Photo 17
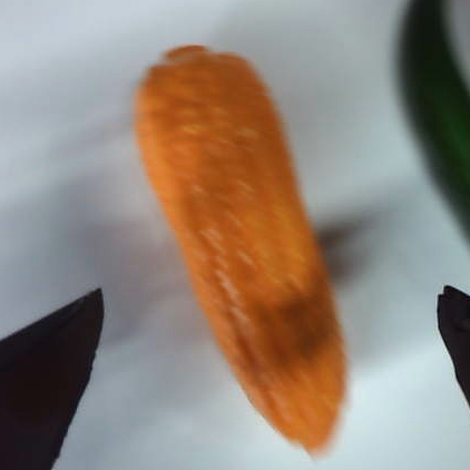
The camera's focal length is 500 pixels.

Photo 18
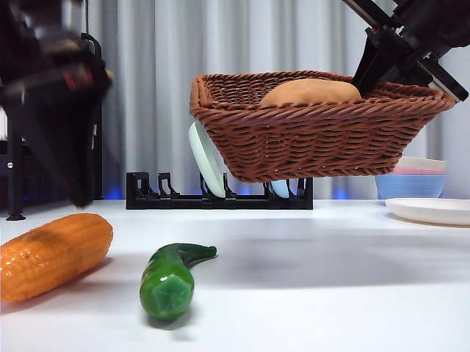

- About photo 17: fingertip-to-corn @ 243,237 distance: 1 inch
